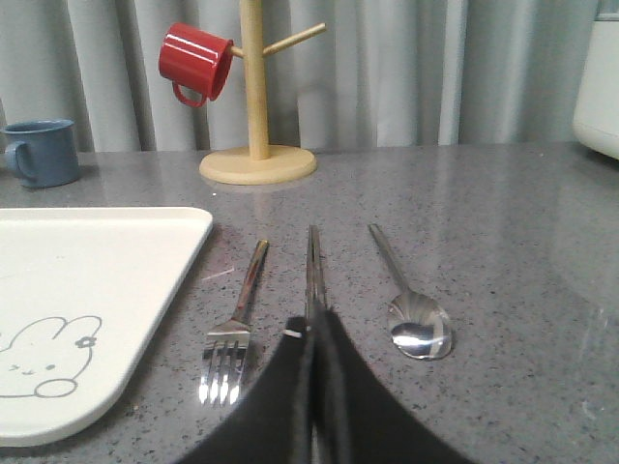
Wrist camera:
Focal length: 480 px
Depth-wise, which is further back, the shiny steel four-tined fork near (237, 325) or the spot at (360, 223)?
The spot at (360, 223)
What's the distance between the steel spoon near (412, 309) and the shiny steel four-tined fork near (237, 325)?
4.2 inches
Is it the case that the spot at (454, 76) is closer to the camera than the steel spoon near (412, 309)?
Nope
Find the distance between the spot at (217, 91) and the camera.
23.2 inches
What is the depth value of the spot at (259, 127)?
23.5 inches
